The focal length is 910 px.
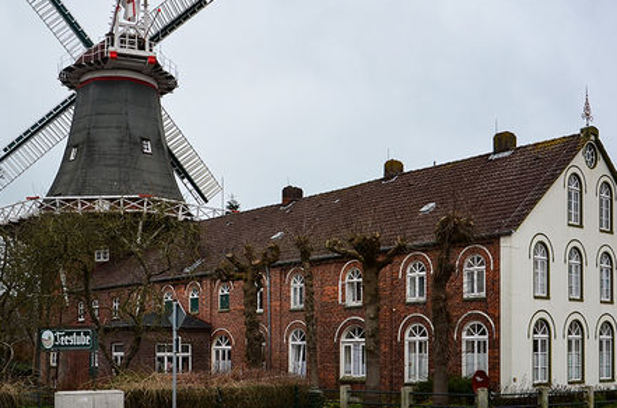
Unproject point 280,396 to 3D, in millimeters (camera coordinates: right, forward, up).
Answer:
(-723, 23512, -4956)

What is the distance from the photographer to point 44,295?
33.8m

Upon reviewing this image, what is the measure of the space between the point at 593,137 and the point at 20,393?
25.9 metres

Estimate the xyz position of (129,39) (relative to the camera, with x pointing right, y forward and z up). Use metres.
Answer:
(-10.42, 52.61, 9.56)

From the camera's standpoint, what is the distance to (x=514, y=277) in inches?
1304

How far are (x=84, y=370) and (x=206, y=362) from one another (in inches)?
330

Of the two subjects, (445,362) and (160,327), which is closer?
(445,362)

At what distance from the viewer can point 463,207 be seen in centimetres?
3650

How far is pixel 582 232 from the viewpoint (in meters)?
36.9

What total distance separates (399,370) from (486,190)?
8.01 metres

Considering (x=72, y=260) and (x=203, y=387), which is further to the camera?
(x=72, y=260)

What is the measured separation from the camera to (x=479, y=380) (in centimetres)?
3129

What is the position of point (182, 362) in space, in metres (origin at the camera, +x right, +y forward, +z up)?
(-6.50, 46.97, -8.19)

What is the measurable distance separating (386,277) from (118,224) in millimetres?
11656

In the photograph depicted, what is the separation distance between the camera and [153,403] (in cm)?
2117

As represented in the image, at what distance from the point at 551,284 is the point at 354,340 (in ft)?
28.7

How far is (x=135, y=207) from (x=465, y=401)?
79.1 ft

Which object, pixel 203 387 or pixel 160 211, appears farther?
pixel 160 211

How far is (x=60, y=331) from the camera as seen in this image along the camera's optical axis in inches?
854

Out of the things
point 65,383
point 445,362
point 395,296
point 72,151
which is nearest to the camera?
point 445,362

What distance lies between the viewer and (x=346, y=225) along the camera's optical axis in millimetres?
41465

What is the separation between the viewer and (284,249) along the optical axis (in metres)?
43.9

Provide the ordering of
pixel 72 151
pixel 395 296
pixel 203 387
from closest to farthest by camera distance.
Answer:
pixel 203 387, pixel 395 296, pixel 72 151
